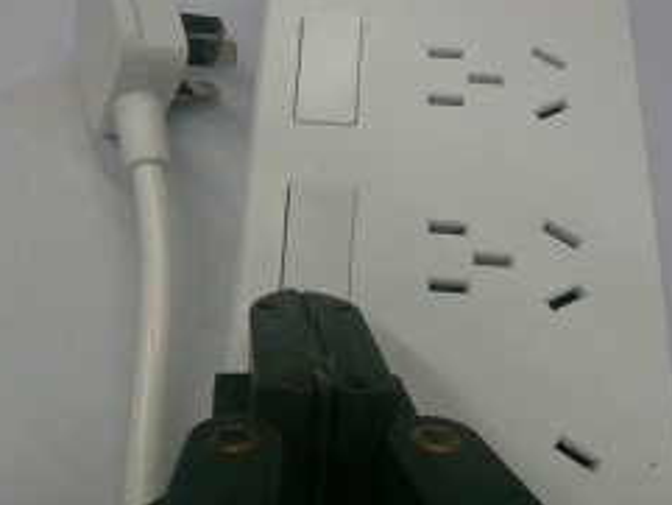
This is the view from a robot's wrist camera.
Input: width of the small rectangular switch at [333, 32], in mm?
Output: Around 13 millimeters.
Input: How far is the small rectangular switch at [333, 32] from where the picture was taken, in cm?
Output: Around 14 centimeters.
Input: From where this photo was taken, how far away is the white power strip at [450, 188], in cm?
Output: Around 13 centimeters.
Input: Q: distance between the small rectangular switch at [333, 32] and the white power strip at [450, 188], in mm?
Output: Around 47 millimeters.
